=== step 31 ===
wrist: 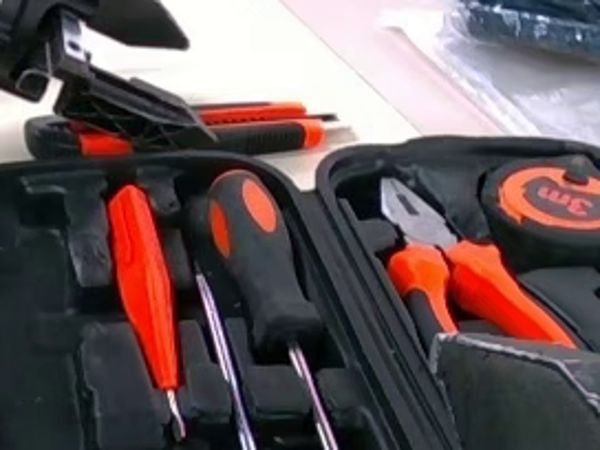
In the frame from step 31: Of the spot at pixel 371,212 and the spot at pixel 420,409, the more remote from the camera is the spot at pixel 371,212.
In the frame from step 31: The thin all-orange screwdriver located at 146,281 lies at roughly 29 centimetres from the camera.
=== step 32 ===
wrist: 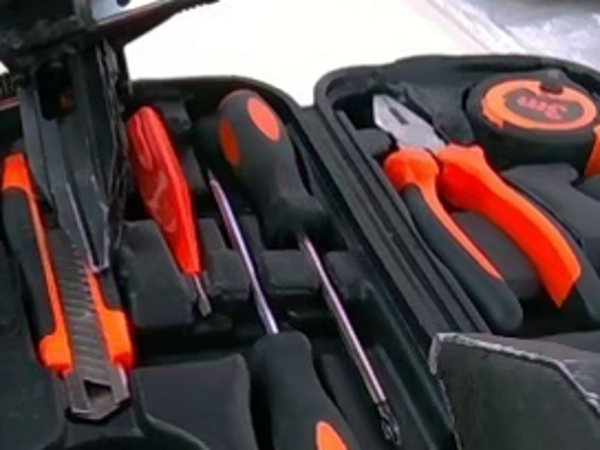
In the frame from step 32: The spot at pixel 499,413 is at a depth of 9 centimetres.
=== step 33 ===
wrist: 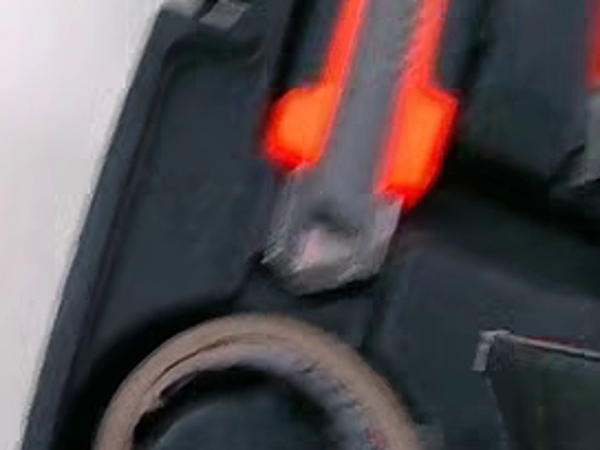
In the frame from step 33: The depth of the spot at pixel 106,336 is 12 centimetres.
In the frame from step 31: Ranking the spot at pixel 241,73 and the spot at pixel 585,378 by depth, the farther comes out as the spot at pixel 241,73.
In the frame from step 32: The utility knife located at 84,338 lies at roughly 26 centimetres from the camera.
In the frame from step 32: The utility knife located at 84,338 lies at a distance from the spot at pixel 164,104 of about 14 centimetres.
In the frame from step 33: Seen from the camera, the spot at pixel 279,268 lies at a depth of 13 centimetres.
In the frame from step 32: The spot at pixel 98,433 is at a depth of 23 centimetres.
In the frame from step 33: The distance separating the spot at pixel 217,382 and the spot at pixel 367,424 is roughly 2 centimetres.
